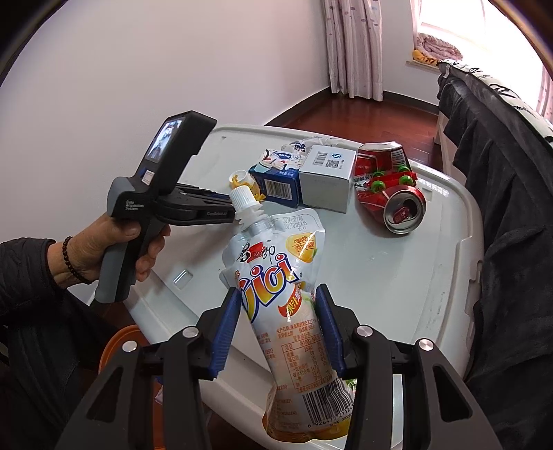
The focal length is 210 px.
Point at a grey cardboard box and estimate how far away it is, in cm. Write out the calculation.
Position in the image: (326, 177)
Edges: (298, 172), (352, 182)
Size in the image = √((352 - 298)² + (182 - 172)²) = 55 px
Physical size ≈ 6.5 cm
Distance = focal length × physical size / size in the image = 210 × 6.5 / 55 = 24.8 cm
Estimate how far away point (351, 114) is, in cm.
128.7
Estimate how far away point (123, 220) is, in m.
0.151
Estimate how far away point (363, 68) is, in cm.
122.8
